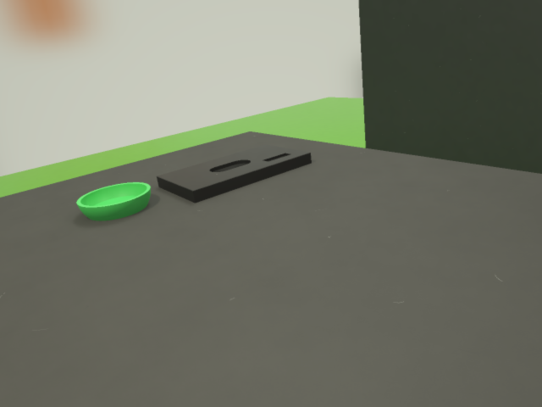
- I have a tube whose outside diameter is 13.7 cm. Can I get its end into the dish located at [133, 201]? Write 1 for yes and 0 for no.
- 0
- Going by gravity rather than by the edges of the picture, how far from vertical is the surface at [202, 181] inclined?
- 90°
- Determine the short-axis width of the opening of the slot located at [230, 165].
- 2.9 cm
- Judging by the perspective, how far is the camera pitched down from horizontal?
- 20°
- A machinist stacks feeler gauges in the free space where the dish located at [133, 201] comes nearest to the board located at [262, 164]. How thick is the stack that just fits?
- 2.6 cm
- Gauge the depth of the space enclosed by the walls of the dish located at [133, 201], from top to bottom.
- 1.4 cm
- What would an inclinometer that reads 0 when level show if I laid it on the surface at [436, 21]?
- 90°
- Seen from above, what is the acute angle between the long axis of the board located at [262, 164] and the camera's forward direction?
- 55°
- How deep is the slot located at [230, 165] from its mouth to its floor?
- 0.5 cm
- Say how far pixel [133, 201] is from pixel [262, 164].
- 16.3 cm
